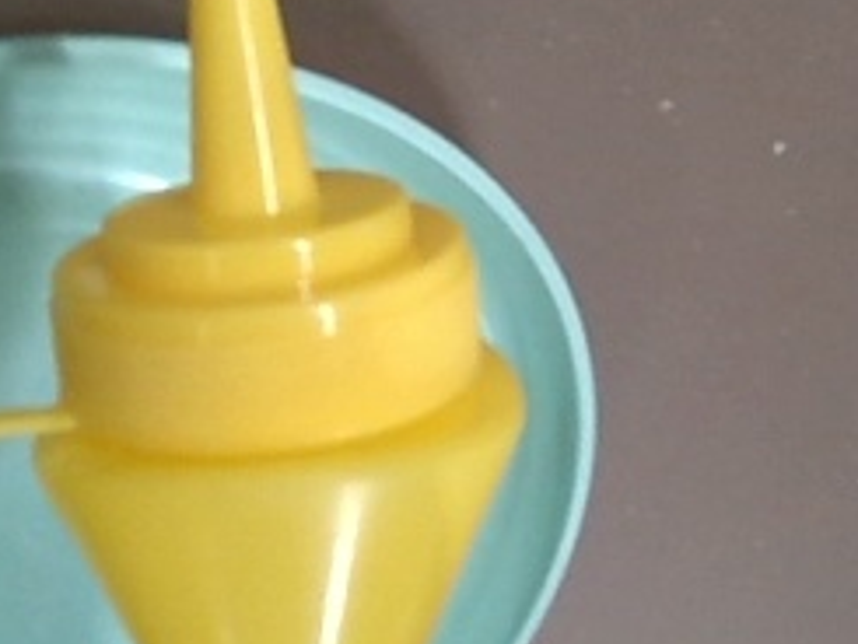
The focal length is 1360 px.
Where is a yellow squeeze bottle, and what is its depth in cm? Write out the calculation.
Position in the image: (288, 397)
Endpoints: (100, 573), (520, 426)
Apparent size = sqrt((520 - 100)^2 + (573 - 426)^2) = 445 px
Real size ≈ 3.9 cm
Depth = focal length * real size / apparent size = 1360 * 3.9 / 445 = 11.9 cm
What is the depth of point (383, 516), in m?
0.113
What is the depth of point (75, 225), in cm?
20.3
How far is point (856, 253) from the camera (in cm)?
30.5
